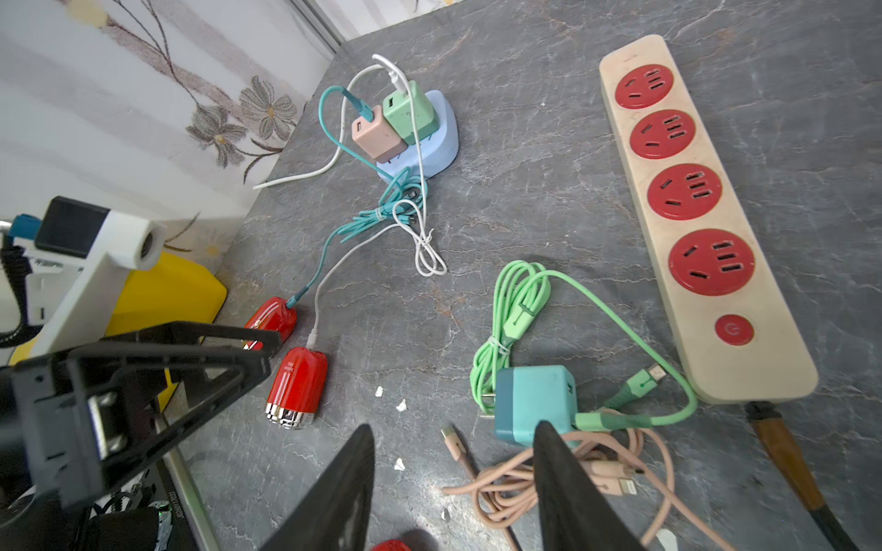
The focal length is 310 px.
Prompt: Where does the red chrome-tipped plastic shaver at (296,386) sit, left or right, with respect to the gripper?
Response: left

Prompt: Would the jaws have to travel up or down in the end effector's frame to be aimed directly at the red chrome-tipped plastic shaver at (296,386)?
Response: down

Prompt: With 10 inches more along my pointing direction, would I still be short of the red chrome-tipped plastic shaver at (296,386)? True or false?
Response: false

